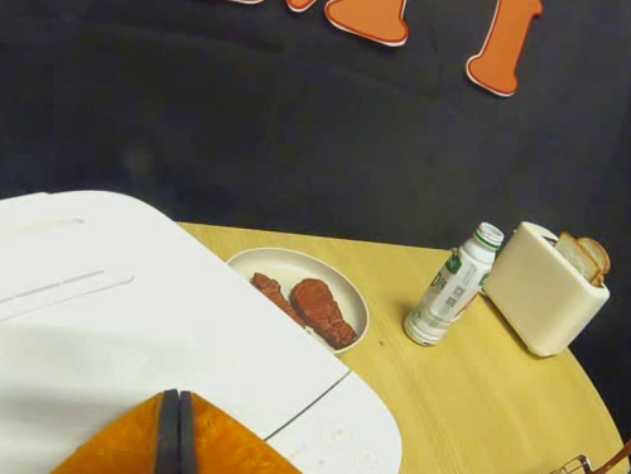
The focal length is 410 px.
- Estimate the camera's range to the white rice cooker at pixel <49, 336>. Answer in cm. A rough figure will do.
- 15 cm
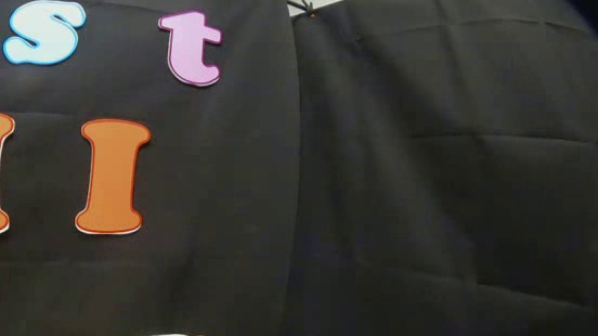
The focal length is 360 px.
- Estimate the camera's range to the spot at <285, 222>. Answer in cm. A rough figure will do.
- 102 cm
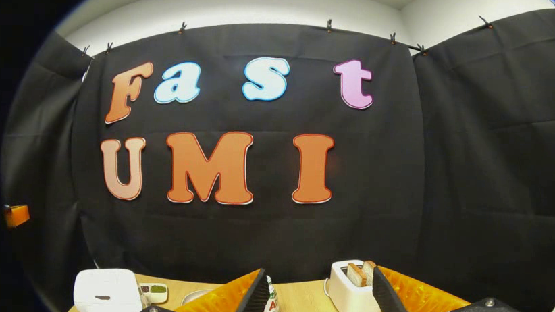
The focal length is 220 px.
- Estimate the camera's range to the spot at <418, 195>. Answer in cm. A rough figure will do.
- 84 cm
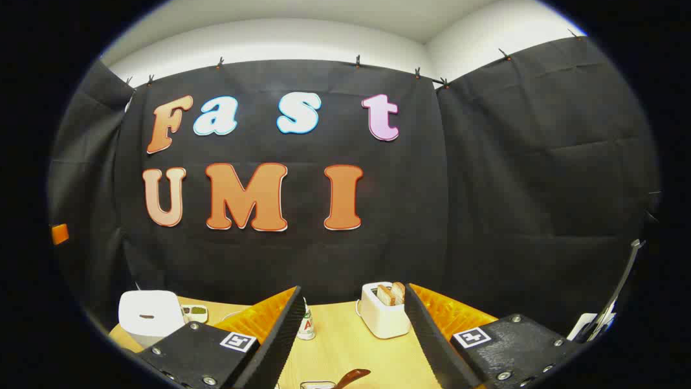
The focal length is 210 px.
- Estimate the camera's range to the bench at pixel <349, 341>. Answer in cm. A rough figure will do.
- 49 cm
